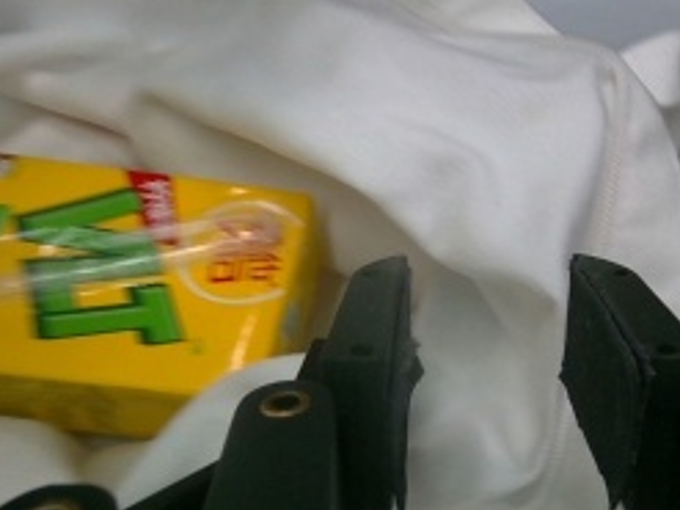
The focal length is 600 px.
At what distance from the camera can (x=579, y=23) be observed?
31.5 centimetres

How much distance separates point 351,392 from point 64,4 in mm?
224

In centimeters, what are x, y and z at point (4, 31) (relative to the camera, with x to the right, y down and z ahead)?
(-11.8, -7.9, 23.4)

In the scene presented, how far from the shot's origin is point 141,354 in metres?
0.149

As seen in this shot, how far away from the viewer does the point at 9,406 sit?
0.517ft

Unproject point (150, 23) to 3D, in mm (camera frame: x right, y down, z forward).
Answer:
(-71, -88, 242)

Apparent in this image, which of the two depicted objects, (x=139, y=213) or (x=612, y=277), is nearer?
(x=612, y=277)

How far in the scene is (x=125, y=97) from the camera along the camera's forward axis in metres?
0.217

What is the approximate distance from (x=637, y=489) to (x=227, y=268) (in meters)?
0.115

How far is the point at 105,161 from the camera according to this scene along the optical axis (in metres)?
0.224

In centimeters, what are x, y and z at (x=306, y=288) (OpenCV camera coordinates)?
(-0.9, 1.0, 17.7)

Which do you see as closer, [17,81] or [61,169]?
[61,169]

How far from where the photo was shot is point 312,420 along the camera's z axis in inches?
2.62

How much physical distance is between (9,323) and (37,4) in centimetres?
14.0

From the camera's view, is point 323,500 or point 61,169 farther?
point 61,169

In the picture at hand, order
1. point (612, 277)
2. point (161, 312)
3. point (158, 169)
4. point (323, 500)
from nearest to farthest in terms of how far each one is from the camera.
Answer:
1. point (323, 500)
2. point (612, 277)
3. point (161, 312)
4. point (158, 169)

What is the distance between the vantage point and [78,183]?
0.177 meters

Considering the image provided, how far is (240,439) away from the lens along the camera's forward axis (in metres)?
0.065

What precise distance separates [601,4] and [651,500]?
328mm

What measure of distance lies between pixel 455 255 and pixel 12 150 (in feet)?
0.529

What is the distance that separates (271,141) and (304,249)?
37 millimetres

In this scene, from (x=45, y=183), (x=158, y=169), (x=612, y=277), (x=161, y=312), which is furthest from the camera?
(x=158, y=169)

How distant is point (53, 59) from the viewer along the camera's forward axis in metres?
0.234
